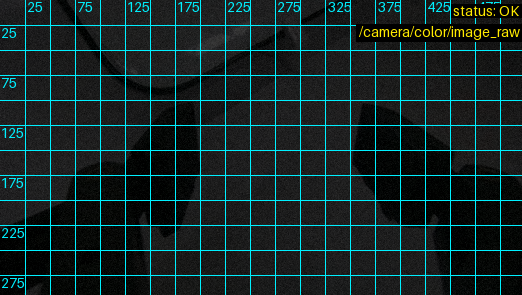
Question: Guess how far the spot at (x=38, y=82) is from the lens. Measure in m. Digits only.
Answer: 0.190

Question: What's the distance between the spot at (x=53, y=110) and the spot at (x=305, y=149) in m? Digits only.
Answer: 0.169

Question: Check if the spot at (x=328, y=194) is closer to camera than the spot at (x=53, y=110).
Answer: Yes.

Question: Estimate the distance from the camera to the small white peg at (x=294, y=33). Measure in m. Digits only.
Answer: 0.176

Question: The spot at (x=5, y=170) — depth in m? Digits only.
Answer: 0.153

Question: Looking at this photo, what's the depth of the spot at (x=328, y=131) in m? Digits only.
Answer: 0.175

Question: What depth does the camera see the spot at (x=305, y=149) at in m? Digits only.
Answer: 0.167

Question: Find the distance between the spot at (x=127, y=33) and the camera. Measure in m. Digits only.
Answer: 0.136

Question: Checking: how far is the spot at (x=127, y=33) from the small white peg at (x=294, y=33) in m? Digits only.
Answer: 0.101

